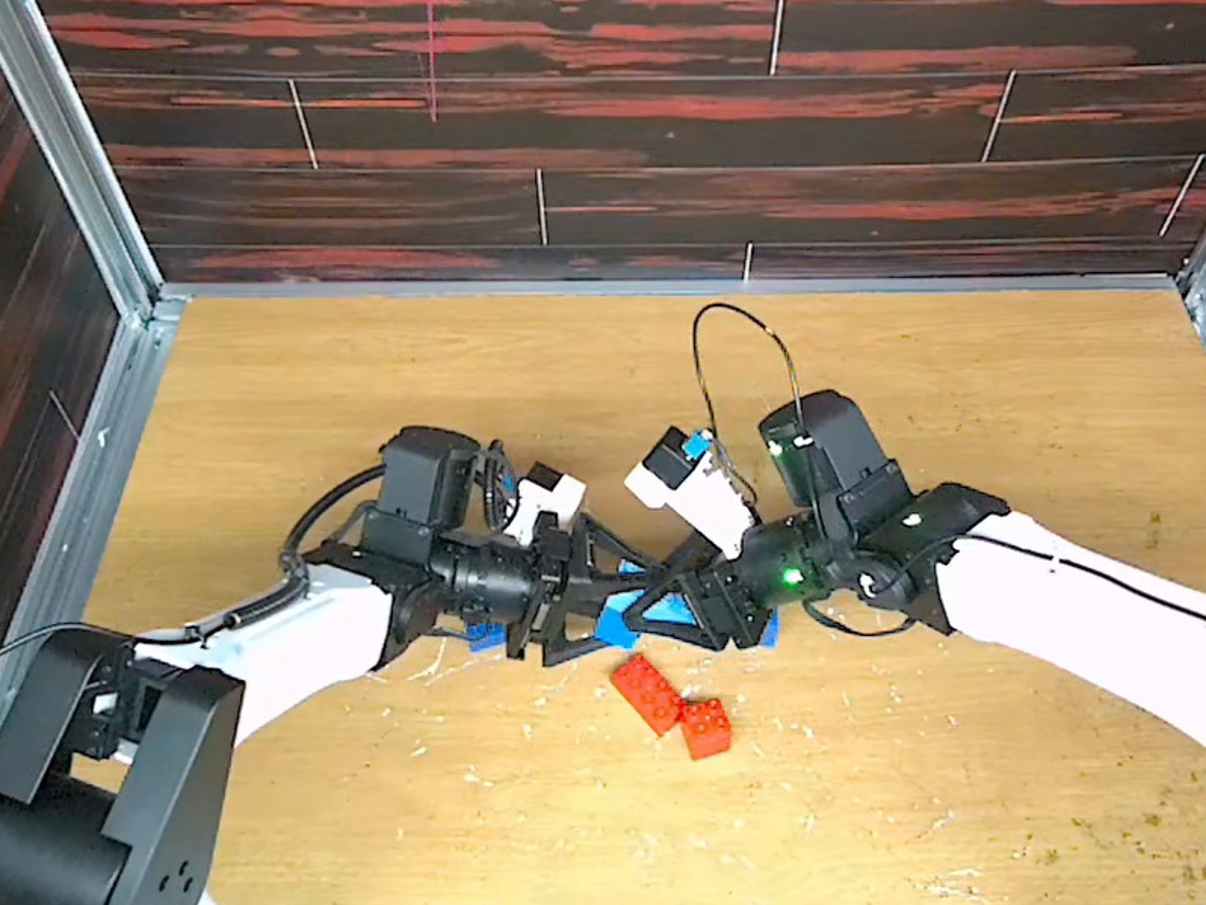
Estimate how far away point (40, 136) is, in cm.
106.1
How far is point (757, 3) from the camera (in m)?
0.972
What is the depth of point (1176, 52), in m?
1.014
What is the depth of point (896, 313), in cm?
120.5
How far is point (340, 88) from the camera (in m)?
1.047
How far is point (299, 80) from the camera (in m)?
1.040
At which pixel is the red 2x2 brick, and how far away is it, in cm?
(708, 728), 87.3 cm
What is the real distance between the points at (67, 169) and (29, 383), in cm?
21.9
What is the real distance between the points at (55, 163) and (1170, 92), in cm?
108.2
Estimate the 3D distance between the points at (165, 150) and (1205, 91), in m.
1.020
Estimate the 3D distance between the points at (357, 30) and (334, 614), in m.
0.591
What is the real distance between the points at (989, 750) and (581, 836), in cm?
33.7
